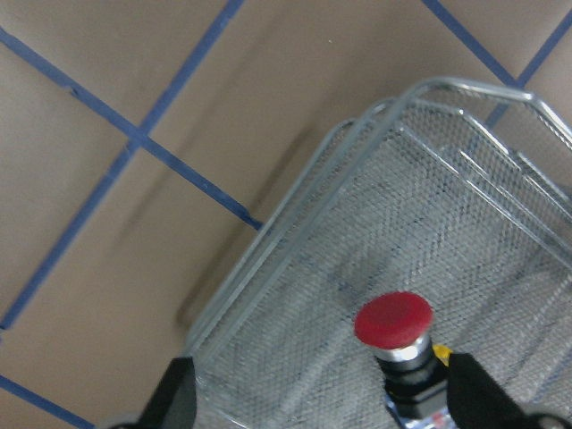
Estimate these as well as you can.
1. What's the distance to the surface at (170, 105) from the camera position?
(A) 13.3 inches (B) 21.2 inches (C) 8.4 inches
(A) 13.3 inches
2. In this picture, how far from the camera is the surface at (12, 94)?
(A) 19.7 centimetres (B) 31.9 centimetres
(B) 31.9 centimetres
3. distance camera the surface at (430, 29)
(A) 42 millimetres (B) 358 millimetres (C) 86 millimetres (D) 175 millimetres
(B) 358 millimetres
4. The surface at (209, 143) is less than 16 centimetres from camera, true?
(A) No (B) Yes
(A) No
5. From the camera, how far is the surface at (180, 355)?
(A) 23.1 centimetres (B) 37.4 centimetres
(B) 37.4 centimetres
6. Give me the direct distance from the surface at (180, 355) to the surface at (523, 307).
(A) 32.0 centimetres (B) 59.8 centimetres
(A) 32.0 centimetres
